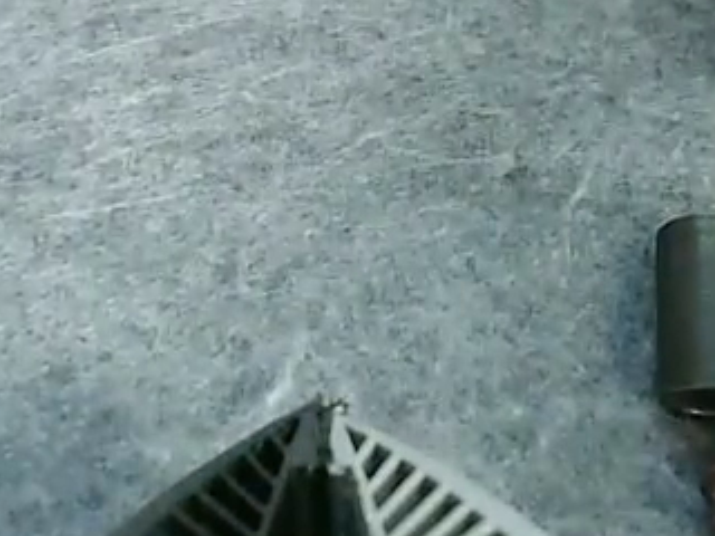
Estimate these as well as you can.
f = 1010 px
[request] Estimate how far from the lens the surface at <342, 5> is. I need it in centimeters. Just the number.
[reply] 21.3
[request] At what distance from the camera does the surface at <128, 479> appear in centimeters? Just the number.
[reply] 16.5
[request] how far away is the surface at <700, 409> from the camera in this shot
I need it in centimeters. Just the number.
[reply] 17.2
[request] what's the real distance the surface at <255, 371> to the surface at <347, 68>
I need it in centimeters. Just the number.
[reply] 6.8
[request] Determine whether the surface at <347, 68> is positioned at a distance of less than 15 centimeters from the camera. Answer yes or no.
[reply] No.
